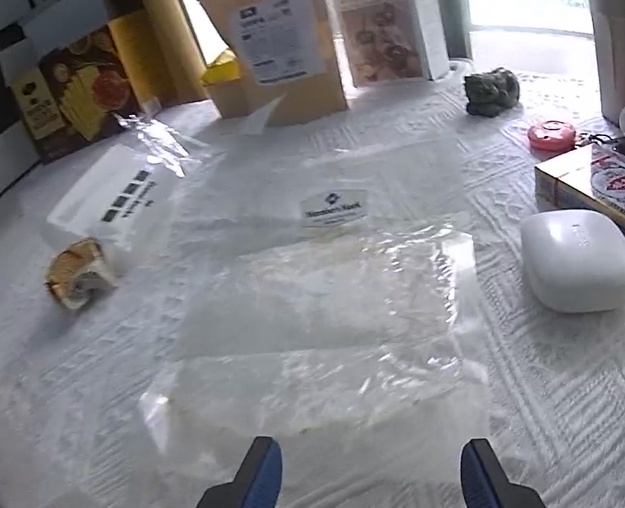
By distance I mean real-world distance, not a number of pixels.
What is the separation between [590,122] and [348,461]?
33.4cm

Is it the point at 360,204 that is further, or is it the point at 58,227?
the point at 58,227

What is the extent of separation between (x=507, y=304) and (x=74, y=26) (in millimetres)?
860

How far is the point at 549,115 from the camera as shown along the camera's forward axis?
12.96 inches

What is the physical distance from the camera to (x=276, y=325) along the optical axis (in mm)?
215

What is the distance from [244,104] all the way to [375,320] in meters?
0.432

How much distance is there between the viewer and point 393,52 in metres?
0.436

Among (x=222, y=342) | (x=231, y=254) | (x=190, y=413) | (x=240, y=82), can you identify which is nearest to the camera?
(x=190, y=413)

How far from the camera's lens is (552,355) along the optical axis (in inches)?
5.94

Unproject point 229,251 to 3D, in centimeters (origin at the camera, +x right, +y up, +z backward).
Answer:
(-5.5, 0.3, -28.8)

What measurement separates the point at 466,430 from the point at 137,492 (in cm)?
14.3

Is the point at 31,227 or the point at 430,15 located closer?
the point at 430,15

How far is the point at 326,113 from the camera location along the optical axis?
45.4 cm

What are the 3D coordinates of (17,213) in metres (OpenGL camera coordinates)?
(-0.514, 0.096, -0.629)

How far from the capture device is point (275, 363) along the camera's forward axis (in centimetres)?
19.5

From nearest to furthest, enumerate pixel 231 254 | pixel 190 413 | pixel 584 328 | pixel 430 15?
1. pixel 584 328
2. pixel 190 413
3. pixel 231 254
4. pixel 430 15

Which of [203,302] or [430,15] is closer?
[203,302]

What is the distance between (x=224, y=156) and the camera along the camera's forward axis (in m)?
0.448

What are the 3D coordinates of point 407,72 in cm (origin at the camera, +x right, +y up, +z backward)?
(9.7, 20.3, -44.1)

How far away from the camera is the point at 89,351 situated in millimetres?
255

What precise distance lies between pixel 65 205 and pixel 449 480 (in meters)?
0.336

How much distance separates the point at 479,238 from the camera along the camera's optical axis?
0.728 ft

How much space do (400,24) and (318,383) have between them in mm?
394
